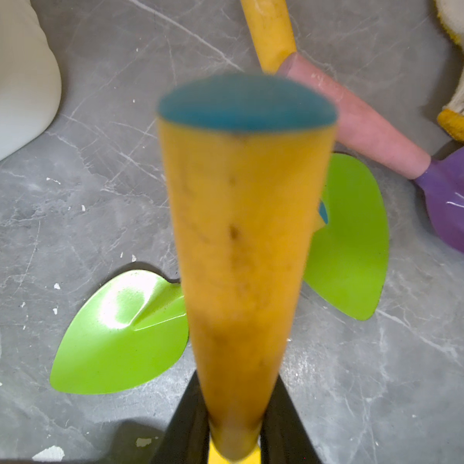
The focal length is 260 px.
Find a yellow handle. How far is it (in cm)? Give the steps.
Location: (267, 18)
Edges: (252, 38), (291, 26)
Size in pixels = sqrt((291 - 252)**2 + (38 - 26)**2) = 41 px
Actual size ~ 2.3 cm
Distance from the camera = focal length * actual size / size in pixels = 260 * 2.3 / 41 = 14.6 cm
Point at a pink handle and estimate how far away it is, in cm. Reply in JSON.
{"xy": [368, 134], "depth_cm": 14.8}
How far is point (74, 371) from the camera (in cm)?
18.6
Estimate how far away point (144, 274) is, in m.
0.190
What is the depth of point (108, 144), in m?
0.193
